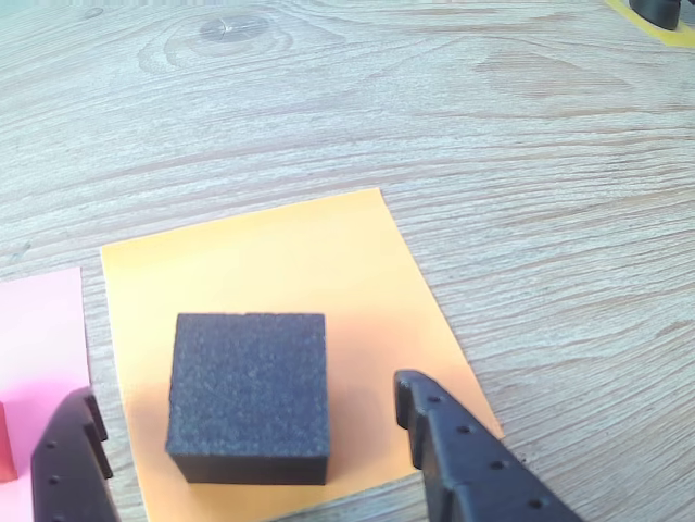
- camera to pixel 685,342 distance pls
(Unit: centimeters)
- About 17.5 centimeters.
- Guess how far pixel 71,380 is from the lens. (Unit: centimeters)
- About 15.8 centimeters from the camera.
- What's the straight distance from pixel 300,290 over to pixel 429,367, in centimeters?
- I'd say 6.9 centimeters.
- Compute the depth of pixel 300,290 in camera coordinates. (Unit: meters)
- Approximately 0.182 meters.
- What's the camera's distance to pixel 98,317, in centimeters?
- Its depth is about 17.2 centimeters.
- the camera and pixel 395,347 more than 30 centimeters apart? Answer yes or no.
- No
